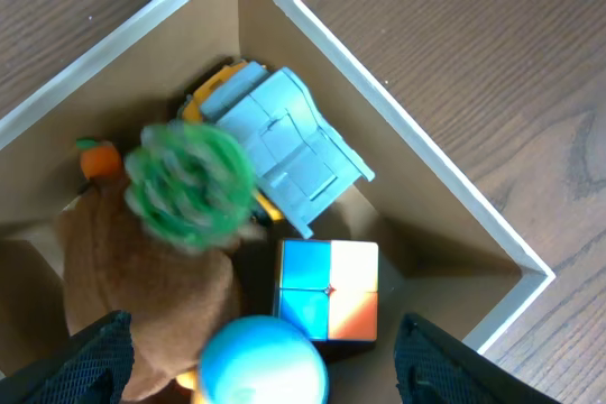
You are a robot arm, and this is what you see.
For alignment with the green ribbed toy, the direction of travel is left.
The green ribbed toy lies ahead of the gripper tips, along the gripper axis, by 6 cm.
